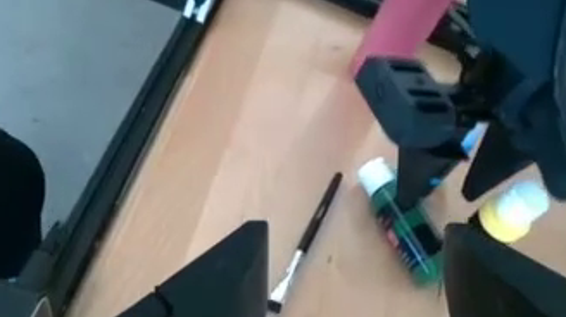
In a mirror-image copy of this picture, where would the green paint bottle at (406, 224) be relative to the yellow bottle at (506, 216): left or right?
Right.
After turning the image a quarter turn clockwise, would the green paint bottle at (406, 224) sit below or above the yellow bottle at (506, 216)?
Above.
